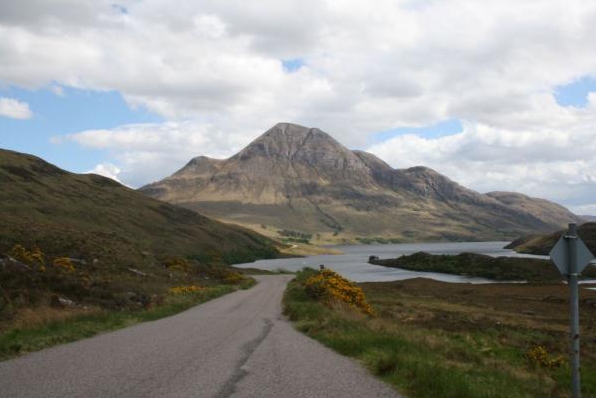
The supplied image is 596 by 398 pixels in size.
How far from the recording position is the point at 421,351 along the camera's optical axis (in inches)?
645

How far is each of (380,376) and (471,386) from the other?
2514 mm

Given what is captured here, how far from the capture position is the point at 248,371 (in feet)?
42.2

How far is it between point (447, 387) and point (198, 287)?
42.4 meters

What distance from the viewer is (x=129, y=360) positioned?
14117mm

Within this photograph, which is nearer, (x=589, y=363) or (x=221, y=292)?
(x=589, y=363)

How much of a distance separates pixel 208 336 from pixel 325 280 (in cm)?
2251

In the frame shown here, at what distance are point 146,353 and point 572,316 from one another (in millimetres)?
10969

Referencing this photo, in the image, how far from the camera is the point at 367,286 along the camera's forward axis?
3078 inches

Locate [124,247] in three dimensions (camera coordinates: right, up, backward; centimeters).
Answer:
(-1966, -550, -6197)

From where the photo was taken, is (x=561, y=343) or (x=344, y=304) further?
(x=344, y=304)

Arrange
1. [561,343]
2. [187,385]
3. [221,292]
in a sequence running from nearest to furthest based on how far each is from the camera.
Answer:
1. [187,385]
2. [561,343]
3. [221,292]

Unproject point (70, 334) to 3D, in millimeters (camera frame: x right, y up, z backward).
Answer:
(-7708, -4593, -18531)

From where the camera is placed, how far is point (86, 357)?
14.4 meters

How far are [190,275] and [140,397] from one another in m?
57.0

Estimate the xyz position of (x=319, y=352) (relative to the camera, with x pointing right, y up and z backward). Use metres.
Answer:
(0.65, -4.64, -16.52)

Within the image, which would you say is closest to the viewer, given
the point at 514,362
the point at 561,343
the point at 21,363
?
the point at 21,363

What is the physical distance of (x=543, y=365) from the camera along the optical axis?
18.0 metres

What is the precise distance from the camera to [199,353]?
51.2 feet

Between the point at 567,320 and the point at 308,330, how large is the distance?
28570 millimetres

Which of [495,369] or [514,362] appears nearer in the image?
[495,369]

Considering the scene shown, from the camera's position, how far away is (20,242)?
1779 inches

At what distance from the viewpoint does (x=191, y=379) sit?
11797mm
